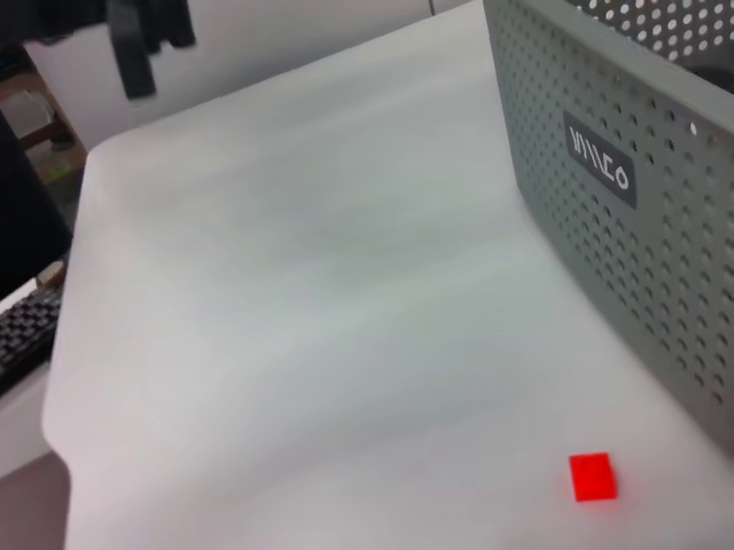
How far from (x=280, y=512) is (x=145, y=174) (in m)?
0.386

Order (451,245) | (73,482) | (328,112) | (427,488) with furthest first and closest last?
(328,112) → (451,245) → (73,482) → (427,488)

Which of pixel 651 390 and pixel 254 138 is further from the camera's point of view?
pixel 254 138

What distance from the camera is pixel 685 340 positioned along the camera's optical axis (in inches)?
10.02

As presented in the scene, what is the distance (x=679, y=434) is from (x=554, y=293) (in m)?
0.100

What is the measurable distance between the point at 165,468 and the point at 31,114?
7.914 ft

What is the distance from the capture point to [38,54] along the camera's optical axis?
2.242 ft

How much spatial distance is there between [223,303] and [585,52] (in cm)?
27.2

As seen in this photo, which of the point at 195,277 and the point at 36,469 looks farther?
the point at 36,469

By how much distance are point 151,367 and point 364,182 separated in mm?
193

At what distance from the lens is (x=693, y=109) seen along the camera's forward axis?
187 mm

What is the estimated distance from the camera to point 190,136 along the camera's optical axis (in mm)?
637

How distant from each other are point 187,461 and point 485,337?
16.2 centimetres

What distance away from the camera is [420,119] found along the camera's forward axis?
21.36 inches

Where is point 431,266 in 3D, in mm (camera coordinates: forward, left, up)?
(407, -34, 7)

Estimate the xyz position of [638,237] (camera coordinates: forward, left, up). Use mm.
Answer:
(258, -98, 15)

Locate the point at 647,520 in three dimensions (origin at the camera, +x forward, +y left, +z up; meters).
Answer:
(0.263, -0.103, -0.091)

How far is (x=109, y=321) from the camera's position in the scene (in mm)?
457

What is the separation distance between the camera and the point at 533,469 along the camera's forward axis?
29.1cm

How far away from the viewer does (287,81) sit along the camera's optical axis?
2.208 feet

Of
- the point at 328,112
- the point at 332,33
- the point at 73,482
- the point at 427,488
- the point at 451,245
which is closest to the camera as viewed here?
the point at 427,488

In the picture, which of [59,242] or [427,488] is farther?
[59,242]

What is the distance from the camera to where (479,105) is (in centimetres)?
53.3
